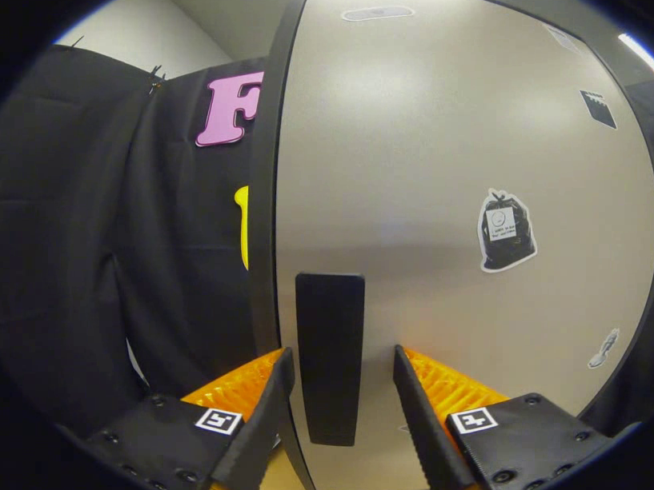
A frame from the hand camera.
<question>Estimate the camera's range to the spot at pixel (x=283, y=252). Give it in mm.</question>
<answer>132 mm</answer>
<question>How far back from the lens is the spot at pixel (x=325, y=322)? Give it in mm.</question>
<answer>121 mm</answer>
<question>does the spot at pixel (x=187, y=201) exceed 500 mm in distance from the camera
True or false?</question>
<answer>true</answer>
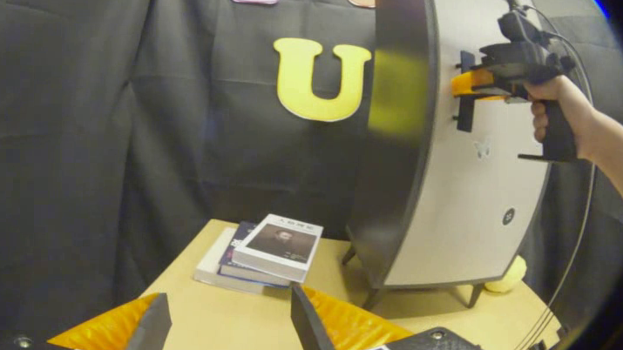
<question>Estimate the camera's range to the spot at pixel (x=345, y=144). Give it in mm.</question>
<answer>996 mm</answer>
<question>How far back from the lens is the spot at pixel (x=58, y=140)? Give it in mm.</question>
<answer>532 mm</answer>
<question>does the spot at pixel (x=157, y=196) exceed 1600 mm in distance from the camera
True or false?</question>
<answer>false</answer>
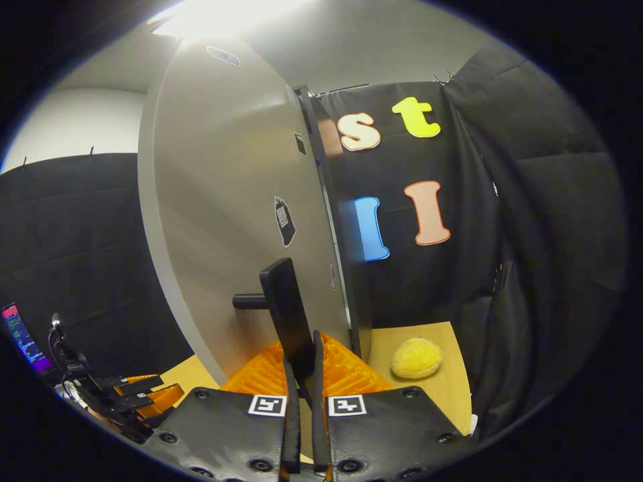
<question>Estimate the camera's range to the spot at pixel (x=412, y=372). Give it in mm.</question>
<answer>493 mm</answer>
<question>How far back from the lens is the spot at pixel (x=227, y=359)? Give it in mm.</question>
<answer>93 mm</answer>
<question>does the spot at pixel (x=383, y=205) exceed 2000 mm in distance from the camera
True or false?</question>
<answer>false</answer>
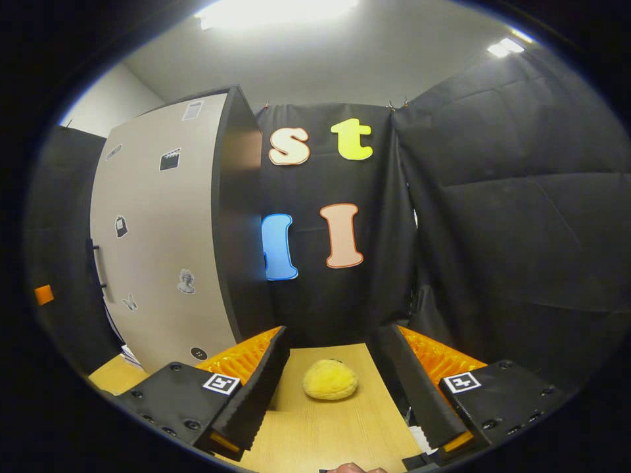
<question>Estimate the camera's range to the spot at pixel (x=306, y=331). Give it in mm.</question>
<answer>917 mm</answer>
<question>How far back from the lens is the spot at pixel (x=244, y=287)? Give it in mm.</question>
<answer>474 mm</answer>
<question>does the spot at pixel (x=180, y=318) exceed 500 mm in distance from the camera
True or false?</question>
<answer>false</answer>
